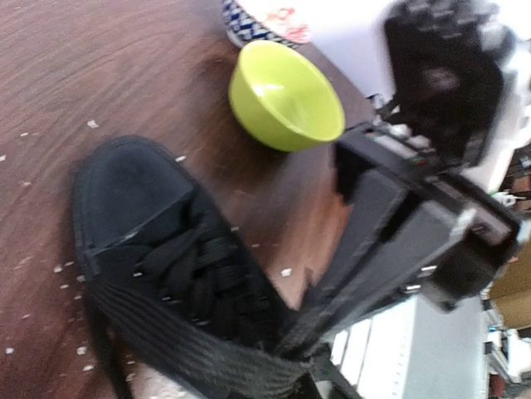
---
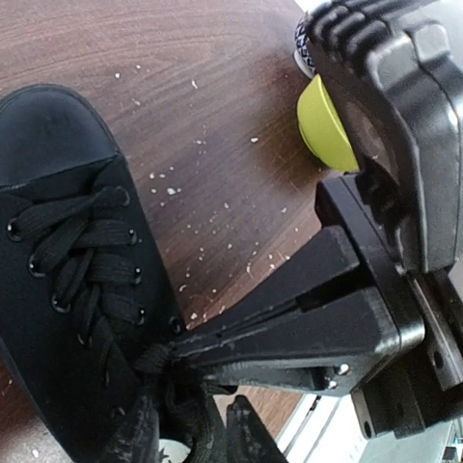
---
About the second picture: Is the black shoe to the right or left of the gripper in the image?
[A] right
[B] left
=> [B]
